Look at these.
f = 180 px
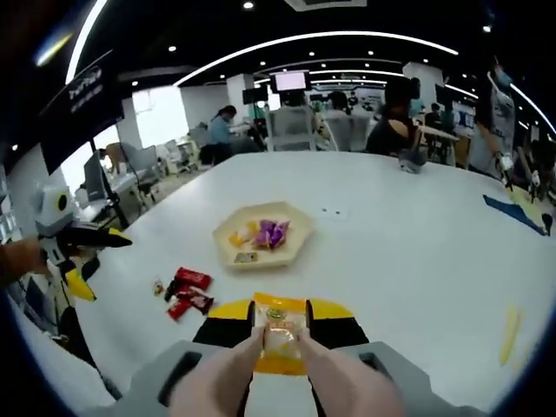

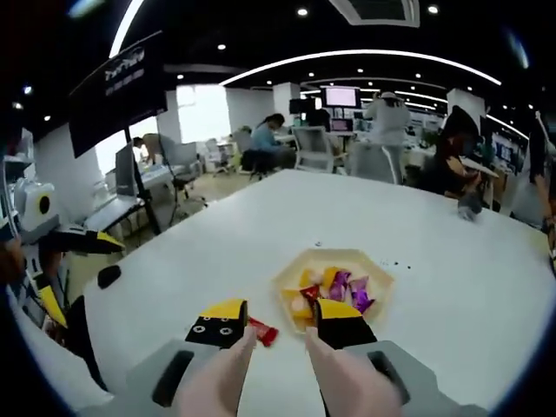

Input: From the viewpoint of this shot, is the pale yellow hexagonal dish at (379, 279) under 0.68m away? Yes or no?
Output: Yes.
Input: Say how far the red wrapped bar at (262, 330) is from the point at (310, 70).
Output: Approx. 6.100m.
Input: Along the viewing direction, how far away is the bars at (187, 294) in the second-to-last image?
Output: Approx. 0.271m.
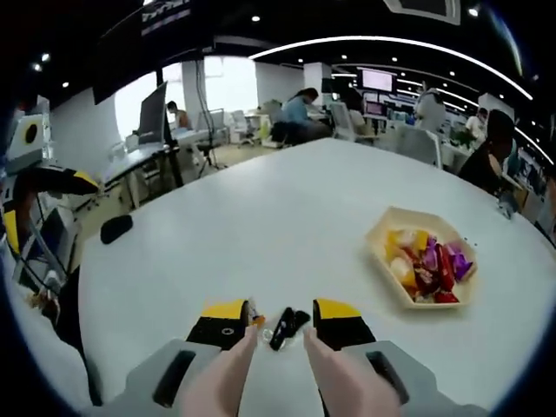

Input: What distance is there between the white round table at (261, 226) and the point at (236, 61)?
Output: Approx. 5.739m.
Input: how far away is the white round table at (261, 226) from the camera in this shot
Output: Approx. 0.312m.
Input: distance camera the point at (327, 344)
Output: Approx. 0.063m.
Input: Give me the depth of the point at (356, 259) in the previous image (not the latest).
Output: Approx. 0.357m.
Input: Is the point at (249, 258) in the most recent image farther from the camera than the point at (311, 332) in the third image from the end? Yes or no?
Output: Yes.
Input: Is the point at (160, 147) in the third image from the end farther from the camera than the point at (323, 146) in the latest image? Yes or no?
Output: Yes.
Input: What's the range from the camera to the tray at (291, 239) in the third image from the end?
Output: Approx. 0.374m.
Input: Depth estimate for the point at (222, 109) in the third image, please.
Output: Approx. 2.329m.
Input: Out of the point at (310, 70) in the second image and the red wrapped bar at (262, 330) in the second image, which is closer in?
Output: The red wrapped bar at (262, 330) in the second image.
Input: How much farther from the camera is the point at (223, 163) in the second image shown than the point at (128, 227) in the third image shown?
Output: 3.980m.
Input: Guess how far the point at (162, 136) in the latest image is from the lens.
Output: Approx. 0.486m.
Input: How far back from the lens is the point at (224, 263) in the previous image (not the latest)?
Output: Approx. 0.410m.
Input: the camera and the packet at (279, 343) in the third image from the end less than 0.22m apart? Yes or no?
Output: Yes.
